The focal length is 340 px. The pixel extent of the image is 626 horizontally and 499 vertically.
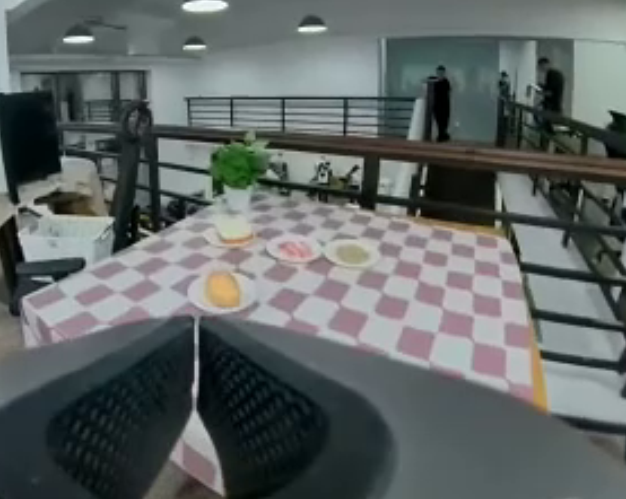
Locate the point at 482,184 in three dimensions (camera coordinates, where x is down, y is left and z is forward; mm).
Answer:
(-959, -2860, 5750)

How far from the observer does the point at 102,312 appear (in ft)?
2.100

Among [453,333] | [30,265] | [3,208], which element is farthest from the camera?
[3,208]

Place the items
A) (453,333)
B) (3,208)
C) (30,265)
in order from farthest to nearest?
(3,208)
(30,265)
(453,333)

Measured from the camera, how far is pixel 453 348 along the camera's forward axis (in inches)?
26.58

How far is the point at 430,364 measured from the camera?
0.637 m

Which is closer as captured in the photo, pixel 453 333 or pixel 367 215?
pixel 453 333

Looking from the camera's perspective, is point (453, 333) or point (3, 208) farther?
point (3, 208)

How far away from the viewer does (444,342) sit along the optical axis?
2.267ft

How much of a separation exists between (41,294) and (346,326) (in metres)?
0.677

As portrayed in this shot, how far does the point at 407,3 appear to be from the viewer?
4892 mm

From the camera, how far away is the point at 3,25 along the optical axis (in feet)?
5.888

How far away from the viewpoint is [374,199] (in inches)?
55.89

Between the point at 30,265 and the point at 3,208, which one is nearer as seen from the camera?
the point at 30,265

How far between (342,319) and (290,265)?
0.778 feet

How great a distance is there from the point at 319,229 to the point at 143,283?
581 millimetres

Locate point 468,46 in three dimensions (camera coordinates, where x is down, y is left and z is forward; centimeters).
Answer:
(-337.5, -302.6, 552.2)

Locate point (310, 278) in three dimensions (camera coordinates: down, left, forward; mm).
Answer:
(72, 5, 869)

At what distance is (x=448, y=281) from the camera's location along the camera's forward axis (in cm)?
89.0

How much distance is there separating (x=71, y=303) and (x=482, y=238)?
1166 millimetres

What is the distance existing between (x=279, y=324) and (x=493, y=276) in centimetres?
57.2

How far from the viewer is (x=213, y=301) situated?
0.699 m

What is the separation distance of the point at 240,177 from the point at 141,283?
48.8 centimetres
